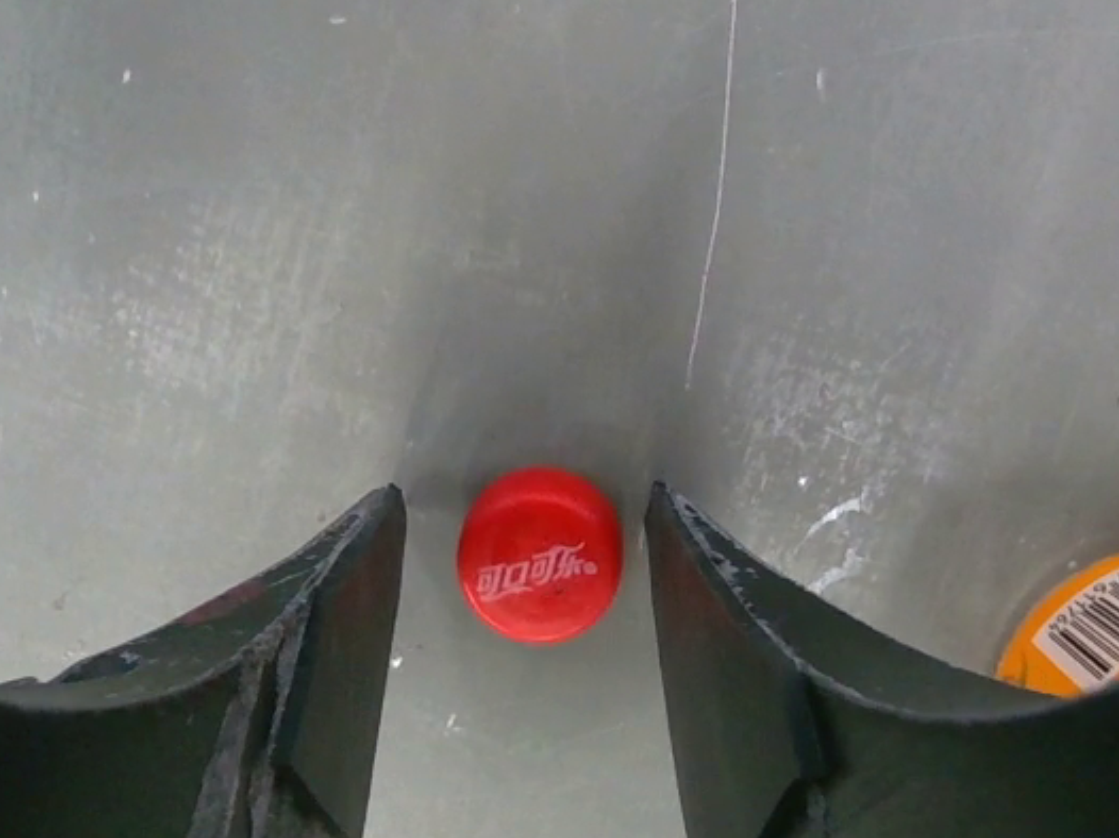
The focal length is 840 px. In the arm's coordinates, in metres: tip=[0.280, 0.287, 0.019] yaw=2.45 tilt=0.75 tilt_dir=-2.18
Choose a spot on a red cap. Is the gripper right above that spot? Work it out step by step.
Red cap: pixel (541, 547)
Spot straight below the gripper: (527, 507)
Offset right in the picture: about 0.003 m
Offset up in the picture: about -0.005 m
Picture right, in the arm's axes = (cos(yaw), sin(yaw)) = (cos(2.45), sin(2.45)) = (-0.770, 0.638)
Picture up, in the arm's axes = (-sin(yaw), cos(yaw)) = (-0.638, -0.770)
Move = offset right * picture right + offset up * picture up = 0.003 * (-0.770, 0.638) + (-0.005) * (-0.638, -0.770) = (0.001, 0.006) m
Goal = tip + move = (0.280, 0.287) + (0.001, 0.006) = (0.281, 0.293) m
Distance to move = sqrt(0.001^2 + 0.006^2) = 0.006 m
Lined up (within 0.02 m)? 0.006 < 0.02, so yes
